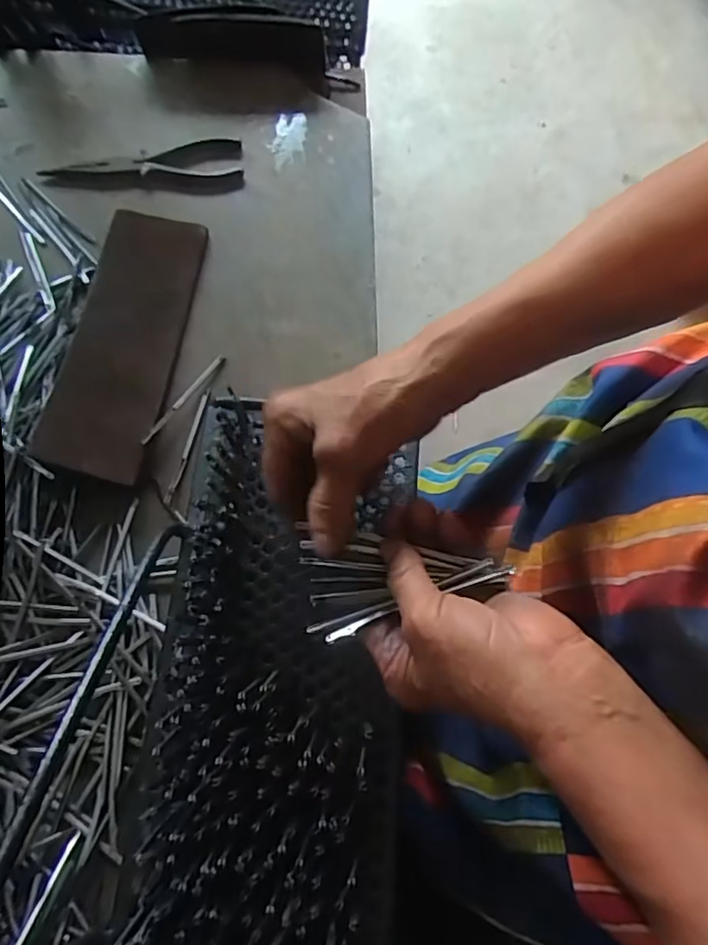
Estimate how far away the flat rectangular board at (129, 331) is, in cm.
50.8
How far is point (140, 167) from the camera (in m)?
0.573
